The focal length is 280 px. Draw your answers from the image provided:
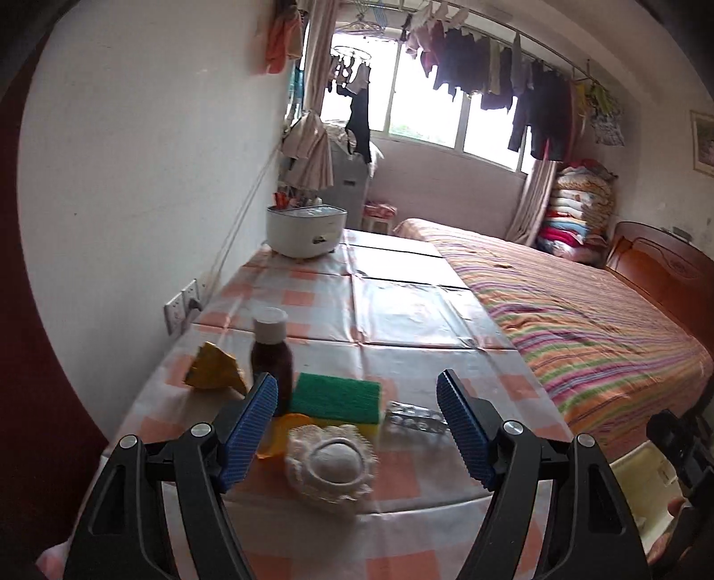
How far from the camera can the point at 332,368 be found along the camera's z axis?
347mm

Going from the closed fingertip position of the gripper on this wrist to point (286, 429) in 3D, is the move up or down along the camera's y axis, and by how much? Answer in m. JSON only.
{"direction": "down", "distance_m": 0.079}

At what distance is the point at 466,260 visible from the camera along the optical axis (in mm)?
924

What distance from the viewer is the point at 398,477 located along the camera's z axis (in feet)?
0.72

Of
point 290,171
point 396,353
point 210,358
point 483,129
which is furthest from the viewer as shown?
point 483,129

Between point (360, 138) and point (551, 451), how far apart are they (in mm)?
1973

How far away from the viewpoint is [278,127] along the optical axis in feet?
4.07

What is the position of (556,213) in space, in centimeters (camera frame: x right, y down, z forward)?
(205.7, -91.7, 215.5)

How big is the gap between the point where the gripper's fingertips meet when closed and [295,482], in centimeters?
12.1

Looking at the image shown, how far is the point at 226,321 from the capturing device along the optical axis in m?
0.40

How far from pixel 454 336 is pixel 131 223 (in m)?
0.67

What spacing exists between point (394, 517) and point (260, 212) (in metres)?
1.39

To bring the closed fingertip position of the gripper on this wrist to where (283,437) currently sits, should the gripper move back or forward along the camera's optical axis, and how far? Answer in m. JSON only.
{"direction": "forward", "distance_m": 0.082}

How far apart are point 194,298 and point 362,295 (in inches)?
21.54

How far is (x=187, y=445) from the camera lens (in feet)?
0.20

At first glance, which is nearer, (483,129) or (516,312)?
(516,312)

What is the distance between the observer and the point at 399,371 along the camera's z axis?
36.0 centimetres

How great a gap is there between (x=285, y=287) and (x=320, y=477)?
40.2 cm

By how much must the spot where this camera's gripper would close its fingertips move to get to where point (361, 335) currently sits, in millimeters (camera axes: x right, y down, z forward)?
(8, 15, 295)

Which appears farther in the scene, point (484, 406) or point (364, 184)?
point (364, 184)

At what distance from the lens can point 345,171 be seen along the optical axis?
6.174 ft

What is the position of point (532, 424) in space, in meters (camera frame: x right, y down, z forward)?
(0.234, 0.161, 0.283)

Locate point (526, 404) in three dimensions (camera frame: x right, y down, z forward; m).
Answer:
(0.242, 0.144, 0.316)

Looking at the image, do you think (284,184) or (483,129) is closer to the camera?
(284,184)

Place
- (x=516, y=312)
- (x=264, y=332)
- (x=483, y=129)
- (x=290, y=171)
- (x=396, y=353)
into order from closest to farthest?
(x=264, y=332)
(x=396, y=353)
(x=516, y=312)
(x=290, y=171)
(x=483, y=129)

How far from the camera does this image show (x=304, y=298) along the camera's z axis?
0.50m

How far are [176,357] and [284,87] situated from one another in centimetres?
149.2
